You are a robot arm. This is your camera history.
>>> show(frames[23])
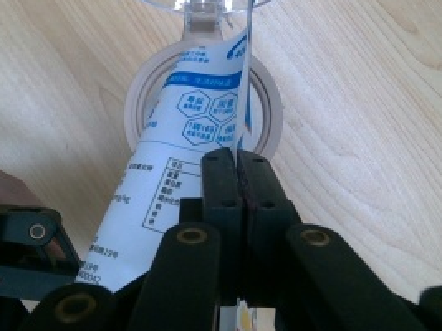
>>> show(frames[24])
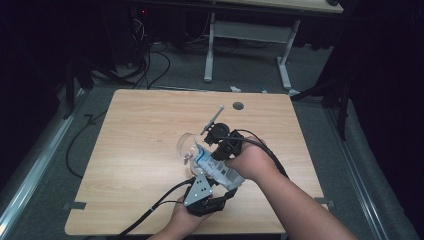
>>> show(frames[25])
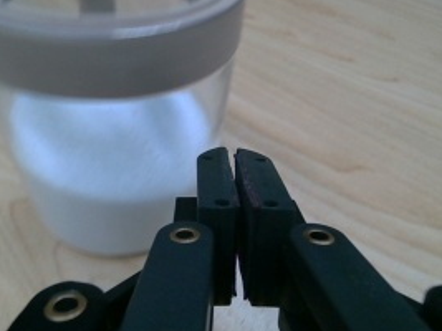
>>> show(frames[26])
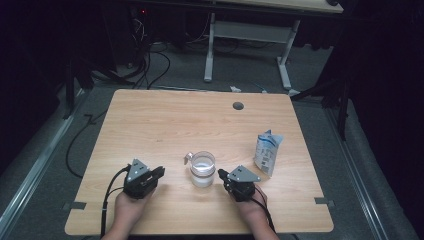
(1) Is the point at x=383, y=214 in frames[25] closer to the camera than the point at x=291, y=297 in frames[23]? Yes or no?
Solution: no
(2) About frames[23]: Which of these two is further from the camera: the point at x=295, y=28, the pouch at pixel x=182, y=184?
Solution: point at x=295, y=28
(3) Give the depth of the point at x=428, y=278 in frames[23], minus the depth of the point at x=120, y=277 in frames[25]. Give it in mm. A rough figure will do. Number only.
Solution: 153
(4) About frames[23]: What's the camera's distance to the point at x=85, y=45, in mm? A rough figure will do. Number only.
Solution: 262
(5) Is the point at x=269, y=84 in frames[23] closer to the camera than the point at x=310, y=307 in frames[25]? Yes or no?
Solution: no
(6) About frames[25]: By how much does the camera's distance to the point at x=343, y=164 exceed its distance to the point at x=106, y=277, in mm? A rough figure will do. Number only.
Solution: 57
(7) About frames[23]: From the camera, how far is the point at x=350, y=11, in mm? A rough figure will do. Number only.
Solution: 281
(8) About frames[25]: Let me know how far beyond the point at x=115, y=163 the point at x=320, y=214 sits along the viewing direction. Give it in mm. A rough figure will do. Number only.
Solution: 60
